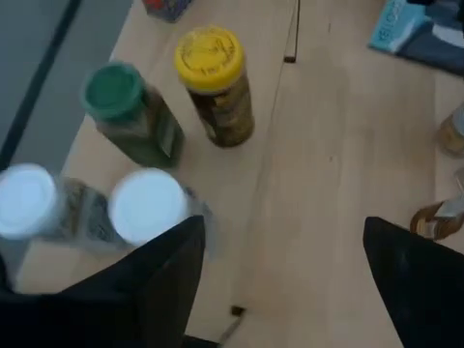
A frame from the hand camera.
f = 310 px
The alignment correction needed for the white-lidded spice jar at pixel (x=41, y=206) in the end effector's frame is 139 mm to the left and 24 mm down.
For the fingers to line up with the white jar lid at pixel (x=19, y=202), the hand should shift 153 mm to the left.
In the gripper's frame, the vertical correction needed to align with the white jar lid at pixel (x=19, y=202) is 22 mm down.
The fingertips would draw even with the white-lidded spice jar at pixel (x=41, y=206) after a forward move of 71 mm.
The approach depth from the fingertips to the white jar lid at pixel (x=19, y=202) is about 72 mm.
